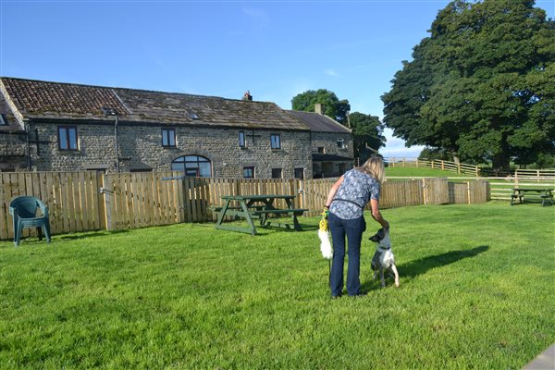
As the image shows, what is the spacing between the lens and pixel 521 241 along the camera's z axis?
861 cm

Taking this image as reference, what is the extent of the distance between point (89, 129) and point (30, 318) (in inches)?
848

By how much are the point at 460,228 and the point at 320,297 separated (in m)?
7.60

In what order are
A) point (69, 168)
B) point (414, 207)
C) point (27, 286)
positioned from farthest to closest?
point (69, 168) → point (414, 207) → point (27, 286)

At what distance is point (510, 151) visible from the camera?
4009cm

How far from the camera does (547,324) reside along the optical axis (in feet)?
12.7

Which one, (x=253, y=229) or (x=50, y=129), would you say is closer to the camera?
(x=253, y=229)

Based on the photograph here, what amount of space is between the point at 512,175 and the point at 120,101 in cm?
3588

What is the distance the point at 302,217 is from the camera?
1464 cm

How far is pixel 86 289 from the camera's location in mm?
5168

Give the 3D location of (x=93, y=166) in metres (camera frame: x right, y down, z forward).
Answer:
(-10.23, -1.06, 23.80)

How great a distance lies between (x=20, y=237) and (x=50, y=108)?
15769 millimetres

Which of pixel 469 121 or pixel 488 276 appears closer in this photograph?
pixel 488 276

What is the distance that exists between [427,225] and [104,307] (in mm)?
9545

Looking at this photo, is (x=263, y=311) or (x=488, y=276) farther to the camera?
(x=488, y=276)

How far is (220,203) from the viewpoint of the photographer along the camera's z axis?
1355cm

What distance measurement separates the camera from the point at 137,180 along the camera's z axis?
464 inches

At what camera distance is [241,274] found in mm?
5875

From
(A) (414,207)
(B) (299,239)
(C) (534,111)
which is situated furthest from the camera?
(C) (534,111)

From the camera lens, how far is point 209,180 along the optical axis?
44.2 feet

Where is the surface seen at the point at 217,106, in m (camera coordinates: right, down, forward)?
(-4.30, -5.63, 30.78)

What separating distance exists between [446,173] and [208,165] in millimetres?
27771

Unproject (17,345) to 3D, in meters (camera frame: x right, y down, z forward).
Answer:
(-2.12, 1.31, 3.47)
